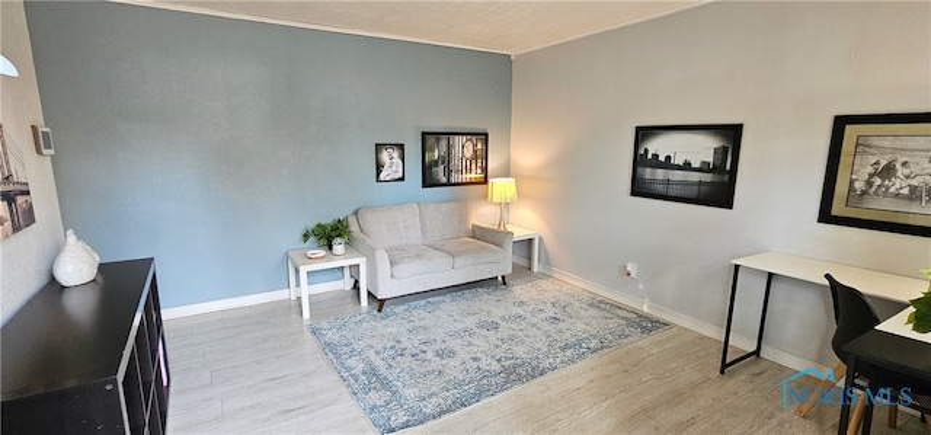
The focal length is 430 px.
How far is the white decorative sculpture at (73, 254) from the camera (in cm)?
210.7
